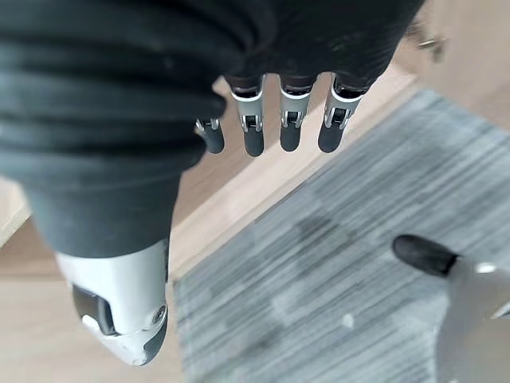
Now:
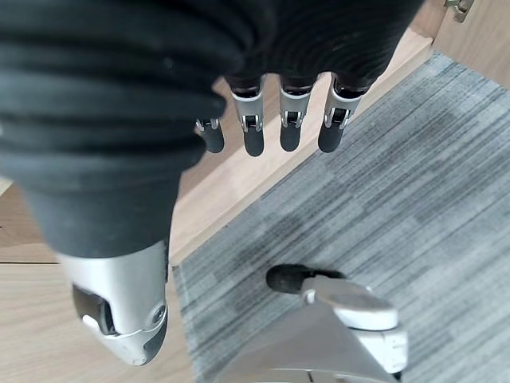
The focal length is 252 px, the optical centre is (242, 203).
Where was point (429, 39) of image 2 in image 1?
[414, 75]
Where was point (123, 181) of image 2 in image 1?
on the gripper
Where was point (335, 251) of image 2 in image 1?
[321, 276]
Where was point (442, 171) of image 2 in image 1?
[428, 203]
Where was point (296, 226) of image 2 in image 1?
[285, 249]
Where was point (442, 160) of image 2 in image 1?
[428, 193]
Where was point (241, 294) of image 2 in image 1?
[232, 311]
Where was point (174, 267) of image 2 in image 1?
[174, 282]
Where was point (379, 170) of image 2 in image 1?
[365, 200]
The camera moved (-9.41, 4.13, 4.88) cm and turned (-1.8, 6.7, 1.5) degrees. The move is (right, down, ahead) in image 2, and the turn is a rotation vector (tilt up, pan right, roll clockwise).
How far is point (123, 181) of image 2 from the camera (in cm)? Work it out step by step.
In image 1: it moves with the camera, so can't triangulate
Estimated depth ≈ 4.6 cm
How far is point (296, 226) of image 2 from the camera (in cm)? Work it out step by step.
In image 1: (285, 249)
Lens distortion: small
With the camera's turn undone = (285, 249) rotated by (1.8, -6.7, -1.5) degrees = (256, 240)
Parallax in x = 256 - 296 = -40 px
Pixels from centre = 256 - 242 = 14 px
Depth = (focal length * move right - pixels from centre * move ahead) / parallax = (252 * (-9.41) - 14 * 4.88) / (-40) = (-2371.32 - 68.32) / (-40) = -2439.64 / (-40) = 61.0 cm
